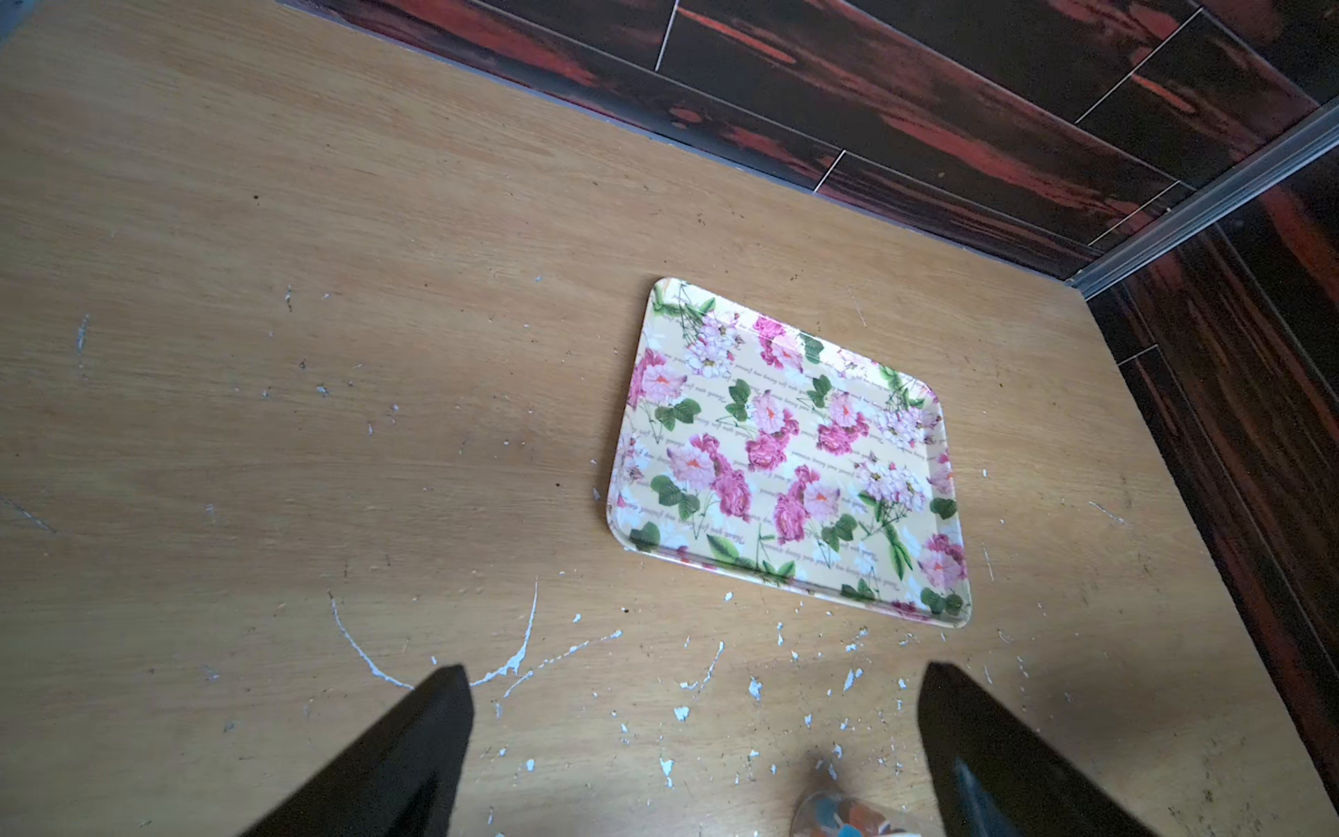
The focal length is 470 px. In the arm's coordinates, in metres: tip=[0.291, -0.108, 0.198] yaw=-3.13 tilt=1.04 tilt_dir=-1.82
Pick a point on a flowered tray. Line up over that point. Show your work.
Flowered tray: at (789, 450)
Going straight down, the gripper lands at: (543, 699)
Offset right in the image ~ 0.164 m
Offset up in the image ~ 0.160 m
Image right, in the arm's axes = (cos(yaw), sin(yaw)) = (cos(-3.13), sin(-3.13)) = (-1.000, -0.012)
Image up, in the arm's axes = (-sin(yaw), cos(yaw)) = (0.012, -1.000)
Move = offset right * image right + offset up * image up = 0.164 * (-1.000, -0.012) + 0.160 * (0.012, -1.000) = (-0.162, -0.162) m
Goal = tip + move = (0.291, -0.108) + (-0.162, -0.162) = (0.129, -0.270) m
Distance to move = sqrt((-0.162)**2 + (-0.162)**2) = 0.229 m
Lined up already (within 0.02 m)? 0.229 >= 0.02, so no
